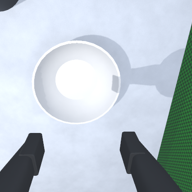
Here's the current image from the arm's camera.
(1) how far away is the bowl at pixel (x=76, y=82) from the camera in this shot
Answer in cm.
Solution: Maybe 24.5 centimeters.
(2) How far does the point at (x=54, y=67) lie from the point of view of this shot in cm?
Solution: Close to 22.3 centimeters.
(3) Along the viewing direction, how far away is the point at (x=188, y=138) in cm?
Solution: Its depth is about 71.3 centimeters.
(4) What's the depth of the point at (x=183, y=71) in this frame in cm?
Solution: 72.2 centimeters from the camera.
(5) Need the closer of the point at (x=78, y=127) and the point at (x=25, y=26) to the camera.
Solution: Closer: the point at (x=25, y=26)
